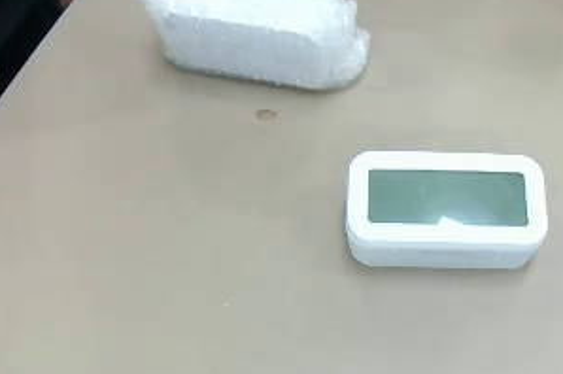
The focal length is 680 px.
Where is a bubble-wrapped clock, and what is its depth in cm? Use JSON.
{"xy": [252, 29], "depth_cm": 48.3}
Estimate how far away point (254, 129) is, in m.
0.535
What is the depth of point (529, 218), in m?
0.433
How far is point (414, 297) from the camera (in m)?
0.475
